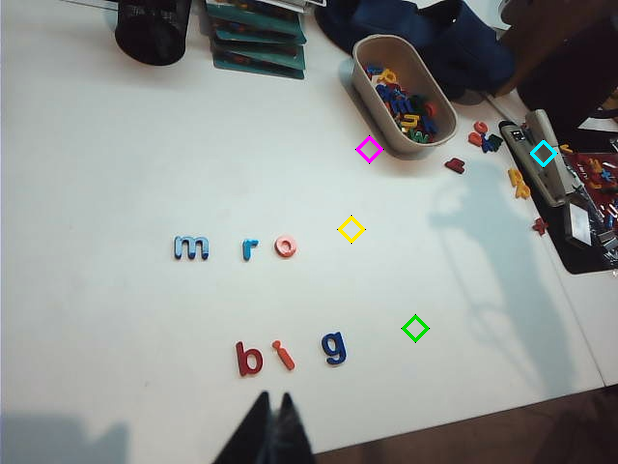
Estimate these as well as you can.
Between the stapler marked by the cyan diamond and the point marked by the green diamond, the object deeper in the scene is the stapler marked by the cyan diamond.
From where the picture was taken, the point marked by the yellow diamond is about 0.549 meters away.
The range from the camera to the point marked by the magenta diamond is 0.623 meters.
